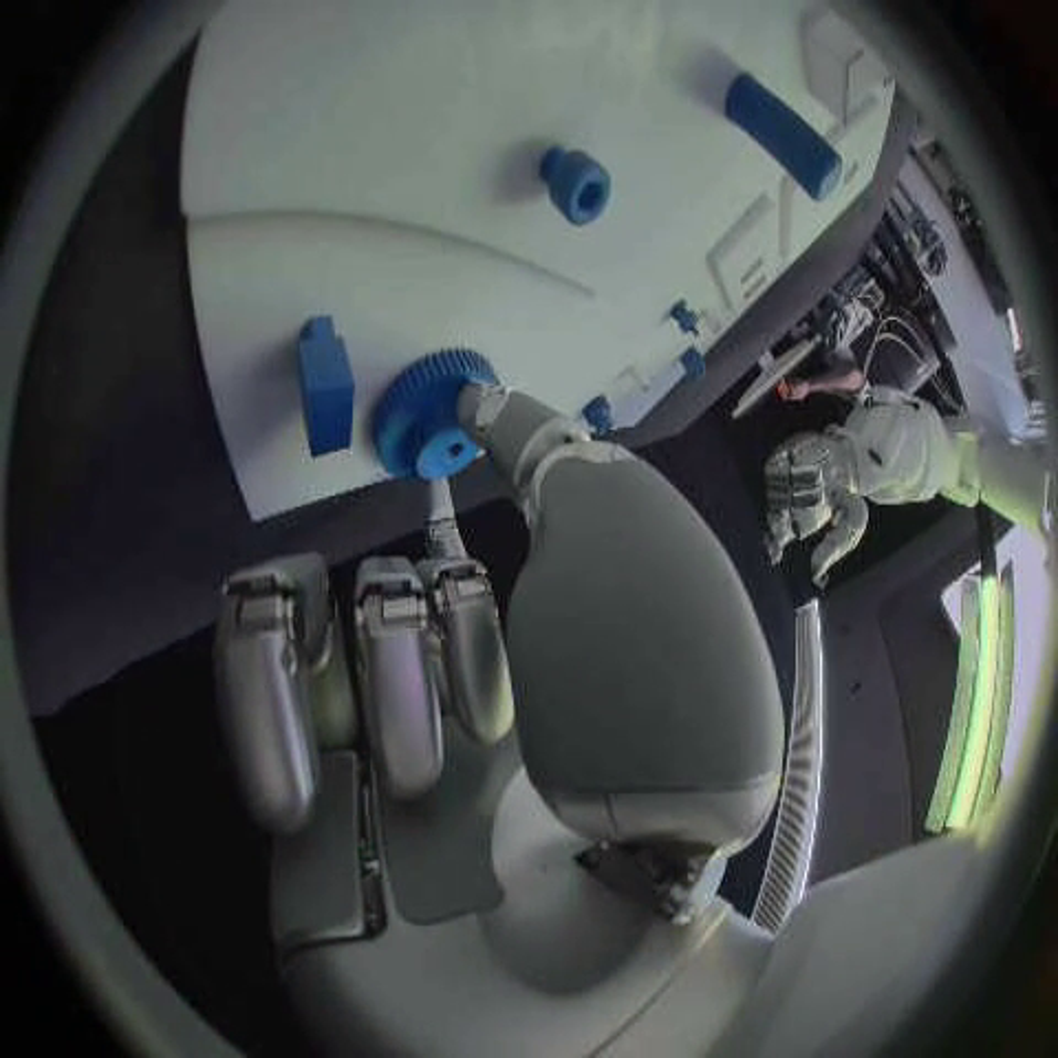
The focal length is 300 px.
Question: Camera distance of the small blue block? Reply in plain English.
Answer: 0.058 meters or so.

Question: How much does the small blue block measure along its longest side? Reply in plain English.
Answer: That's around 0.031 meters.

